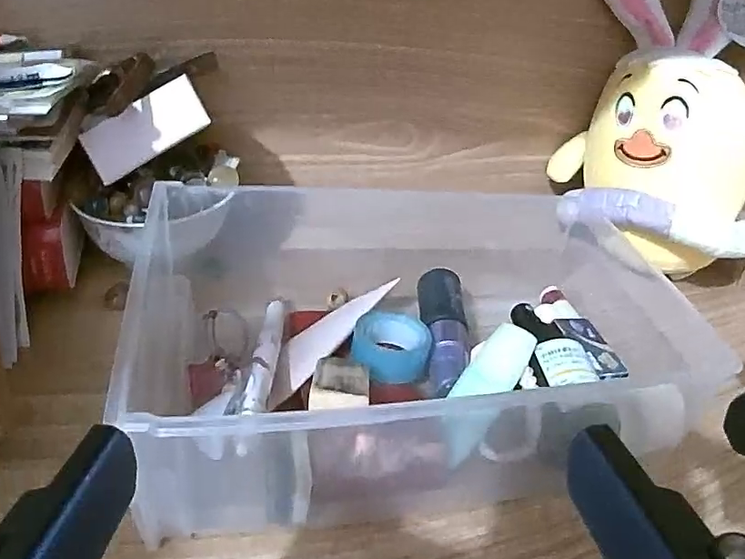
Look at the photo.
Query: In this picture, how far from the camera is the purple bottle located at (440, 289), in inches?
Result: 12.3 in
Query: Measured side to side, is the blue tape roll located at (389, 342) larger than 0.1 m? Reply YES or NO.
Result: NO
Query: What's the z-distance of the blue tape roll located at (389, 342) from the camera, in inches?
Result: 11.5 in
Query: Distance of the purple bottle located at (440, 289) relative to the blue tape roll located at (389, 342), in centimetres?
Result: 4.5 cm
